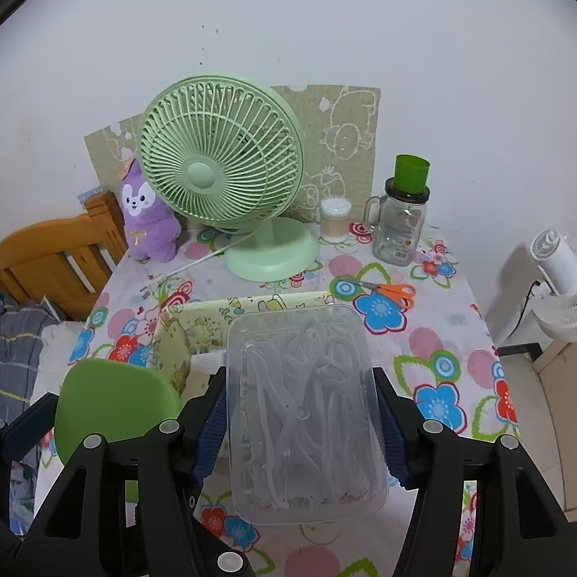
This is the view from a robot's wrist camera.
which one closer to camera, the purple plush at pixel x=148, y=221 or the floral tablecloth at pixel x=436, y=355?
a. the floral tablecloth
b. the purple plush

a.

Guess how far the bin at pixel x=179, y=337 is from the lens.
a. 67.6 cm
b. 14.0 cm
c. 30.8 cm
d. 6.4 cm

c.

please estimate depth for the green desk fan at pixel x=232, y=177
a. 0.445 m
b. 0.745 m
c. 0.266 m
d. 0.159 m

c.

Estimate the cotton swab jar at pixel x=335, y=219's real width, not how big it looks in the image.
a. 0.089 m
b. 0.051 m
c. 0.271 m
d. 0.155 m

b.

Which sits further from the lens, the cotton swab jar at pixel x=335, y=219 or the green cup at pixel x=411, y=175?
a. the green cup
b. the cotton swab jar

b.

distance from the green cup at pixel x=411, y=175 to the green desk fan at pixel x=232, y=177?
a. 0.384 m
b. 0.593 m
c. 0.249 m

c.

